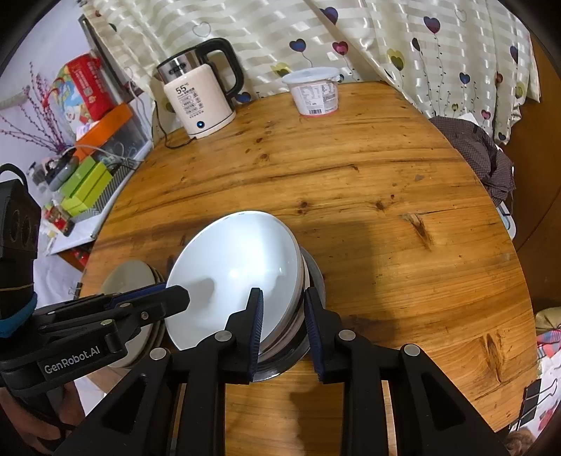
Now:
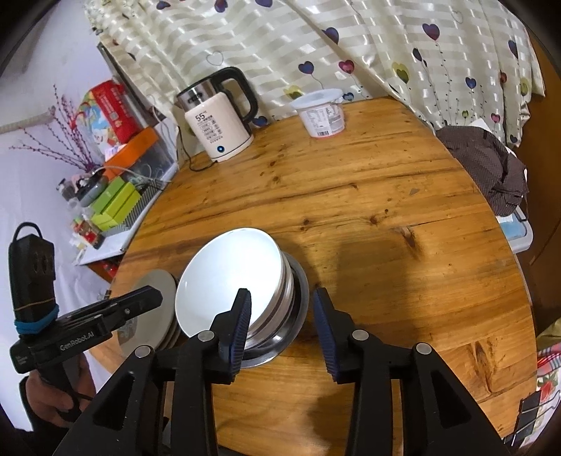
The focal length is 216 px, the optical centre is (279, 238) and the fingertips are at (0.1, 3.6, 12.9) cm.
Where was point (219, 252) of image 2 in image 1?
[219, 240]
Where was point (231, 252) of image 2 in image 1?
[233, 239]
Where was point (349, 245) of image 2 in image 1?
[355, 231]
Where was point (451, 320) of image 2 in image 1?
[464, 313]
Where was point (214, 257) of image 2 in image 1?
[212, 246]
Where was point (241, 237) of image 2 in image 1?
[245, 222]
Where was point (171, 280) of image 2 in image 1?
[148, 271]
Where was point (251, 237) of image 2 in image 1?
[258, 222]
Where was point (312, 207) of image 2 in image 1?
[308, 188]
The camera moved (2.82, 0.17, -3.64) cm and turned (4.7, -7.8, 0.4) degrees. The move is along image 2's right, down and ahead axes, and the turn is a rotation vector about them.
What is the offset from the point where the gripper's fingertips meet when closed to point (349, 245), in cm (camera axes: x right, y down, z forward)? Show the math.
In image 1: (355, 231)
Lens distortion: small
Corrected for the turn = (355, 231) rotated by (-4.7, 7.8, -0.4) degrees = (390, 248)
Shift in x = 390 − 349 = 41 px
Pixels from centre = 390 − 279 = 111 px
Depth = (focal length × move right − pixels from centre × move ahead) / shift = (216 × 2.82 − 111 × (-3.64)) / 41 = (609.12 − (-404.04)) / 41 = 1013.16 / 41 = 24.7 cm
Right of the camera ≈ 8.2 cm
Down from the camera ≈ 0.8 cm
From the fingertips = (right, down, depth) − fingertips = (8.2, 0.8, 24.7) − (0.1, 3.6, 12.9) = (8.1, -2.8, 11.8) cm
Would the fingertips close on that exact spot? no
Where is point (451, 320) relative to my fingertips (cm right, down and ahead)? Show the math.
In image 1: (464, 313)
Lens distortion: too large to triangulate
Depth ≈ 13.9 cm
Right of the camera ≈ 15.5 cm
Down from the camera ≈ 7.4 cm
From the fingertips = (right, down, depth) − fingertips = (15.5, 7.4, 13.9) − (0.1, 3.6, 12.9) = (15.4, 3.8, 1.0) cm
Would the fingertips close on that exact spot? no
